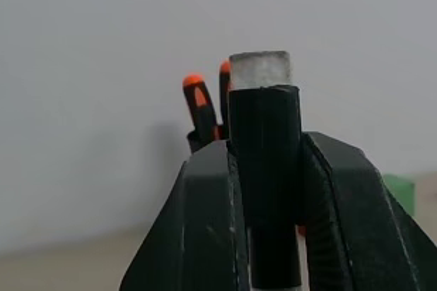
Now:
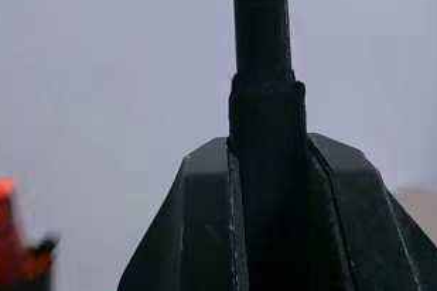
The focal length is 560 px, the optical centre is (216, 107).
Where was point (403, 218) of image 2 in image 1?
on the gripper
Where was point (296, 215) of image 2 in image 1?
on the gripper
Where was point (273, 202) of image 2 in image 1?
on the gripper
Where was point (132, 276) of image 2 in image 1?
on the gripper
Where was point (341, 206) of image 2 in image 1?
on the gripper
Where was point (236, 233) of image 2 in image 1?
on the gripper
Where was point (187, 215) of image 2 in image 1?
on the gripper
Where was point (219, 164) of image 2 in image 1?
on the gripper
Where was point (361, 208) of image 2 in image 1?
on the gripper
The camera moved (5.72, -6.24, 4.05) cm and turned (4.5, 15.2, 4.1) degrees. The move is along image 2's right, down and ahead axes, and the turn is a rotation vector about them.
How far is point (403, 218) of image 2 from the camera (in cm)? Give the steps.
Match in image 1: it moves with the camera, so can't triangulate
Estimated depth ≈ 7.2 cm
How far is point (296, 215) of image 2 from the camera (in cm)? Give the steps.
Match in image 1: it moves with the camera, so can't triangulate
Estimated depth ≈ 8.7 cm
